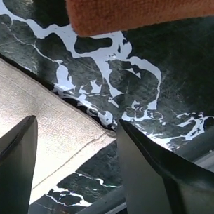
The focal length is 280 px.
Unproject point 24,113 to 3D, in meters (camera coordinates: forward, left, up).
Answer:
(0.157, 0.048, -0.004)

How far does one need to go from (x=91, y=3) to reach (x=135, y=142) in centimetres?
5.9

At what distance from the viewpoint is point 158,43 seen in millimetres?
127

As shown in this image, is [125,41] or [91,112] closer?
[125,41]

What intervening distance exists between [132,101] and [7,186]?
8.2 cm

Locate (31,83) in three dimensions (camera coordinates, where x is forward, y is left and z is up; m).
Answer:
(0.142, 0.040, 0.012)

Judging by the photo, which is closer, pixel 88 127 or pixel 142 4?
pixel 142 4

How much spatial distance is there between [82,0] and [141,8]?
18mm

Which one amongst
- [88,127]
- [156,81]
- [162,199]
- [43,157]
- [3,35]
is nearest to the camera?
[162,199]

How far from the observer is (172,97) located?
15.0 centimetres

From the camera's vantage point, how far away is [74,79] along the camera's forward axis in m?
0.14

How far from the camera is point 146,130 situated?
0.552ft

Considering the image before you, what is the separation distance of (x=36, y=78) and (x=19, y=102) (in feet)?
0.07

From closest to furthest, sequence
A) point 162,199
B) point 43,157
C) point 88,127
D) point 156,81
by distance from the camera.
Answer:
point 162,199
point 156,81
point 88,127
point 43,157

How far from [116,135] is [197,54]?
0.210 feet

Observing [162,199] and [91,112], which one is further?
[91,112]

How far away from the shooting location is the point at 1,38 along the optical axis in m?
0.12

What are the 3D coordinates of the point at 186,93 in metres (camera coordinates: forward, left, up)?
(0.148, -0.041, 0.007)

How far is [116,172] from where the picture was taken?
7.83 inches

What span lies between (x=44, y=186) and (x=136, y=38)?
140mm

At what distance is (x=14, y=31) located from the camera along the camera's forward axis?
0.396 ft

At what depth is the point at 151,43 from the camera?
12.7 centimetres

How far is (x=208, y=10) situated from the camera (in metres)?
0.09
